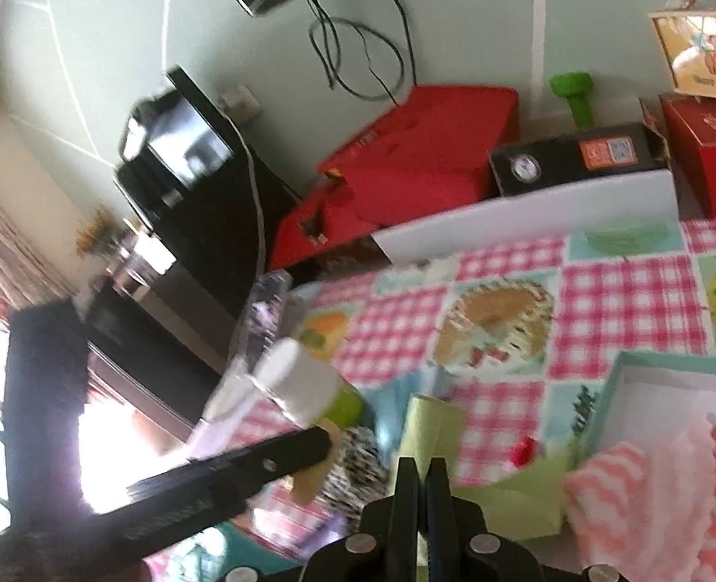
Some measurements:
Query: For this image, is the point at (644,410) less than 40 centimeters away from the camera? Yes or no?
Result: yes
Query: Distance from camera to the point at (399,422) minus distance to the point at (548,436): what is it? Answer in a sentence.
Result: Relative to the point at (548,436), the point at (399,422) is further back by 4.7 centimeters.
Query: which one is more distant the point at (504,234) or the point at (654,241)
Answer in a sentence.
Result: Between the point at (504,234) and the point at (654,241), the more distant from the lens is the point at (504,234).
